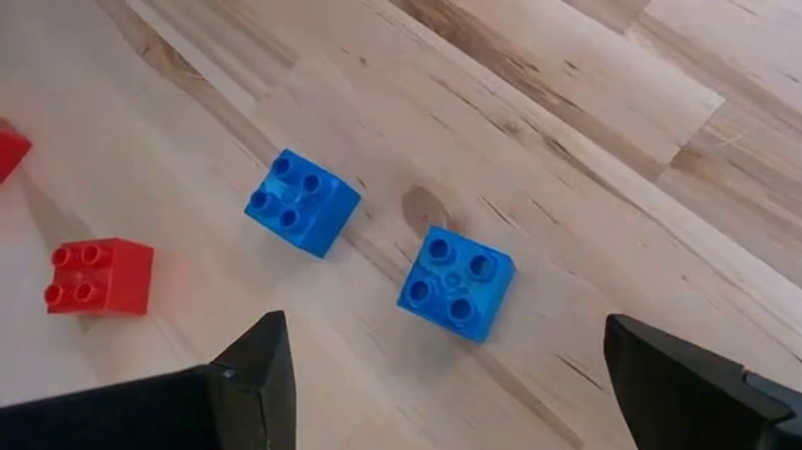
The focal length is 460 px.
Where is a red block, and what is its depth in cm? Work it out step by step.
Position in the image: (102, 267)
Edges: (97, 314), (99, 240)
Size in the image = √((99 - 97)² + (314 - 240)²) = 74 px
Actual size ≈ 3.1 cm
Depth = focal length × actual size / size in the image = 460 × 3.1 / 74 = 19.3 cm
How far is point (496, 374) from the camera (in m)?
0.170
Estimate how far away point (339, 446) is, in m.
0.176
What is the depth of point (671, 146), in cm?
17.5
